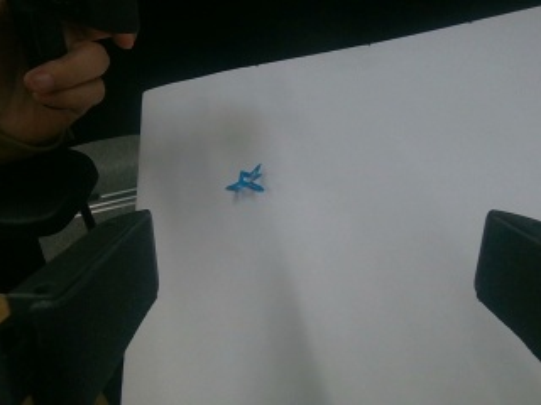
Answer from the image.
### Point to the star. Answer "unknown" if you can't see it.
(245,181)

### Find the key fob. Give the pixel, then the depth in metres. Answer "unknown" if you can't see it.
unknown

